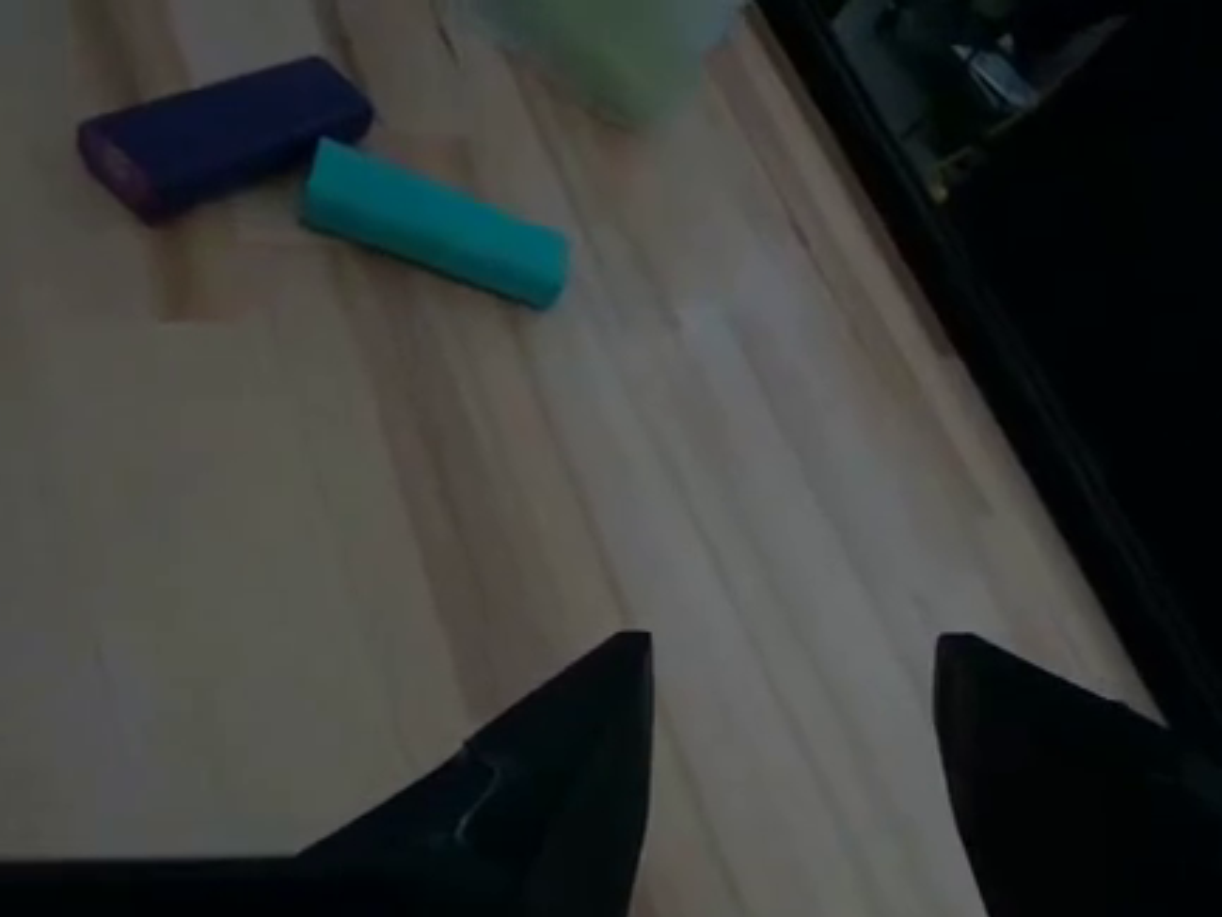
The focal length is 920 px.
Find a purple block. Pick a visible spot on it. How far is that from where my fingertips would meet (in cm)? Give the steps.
Where the fingertips would meet: at (794, 671), depth ≈ 10.9 cm
Purple block: at (187, 145), depth ≈ 22.8 cm
Forward = object depth − fingertip depth = 22.8 − 10.9 = 11.9 cm
Right of the fingertips ≈ -14.1 cm
Down from the fingertips ≈ -11.2 cm
Straight-line distance = √(forward² + right² + down²) = √(11.9² + (-14.1)² + (-11.2)²) = 21.6 cm
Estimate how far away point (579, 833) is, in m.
0.070
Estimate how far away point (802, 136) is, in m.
0.433
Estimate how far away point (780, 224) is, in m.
0.385
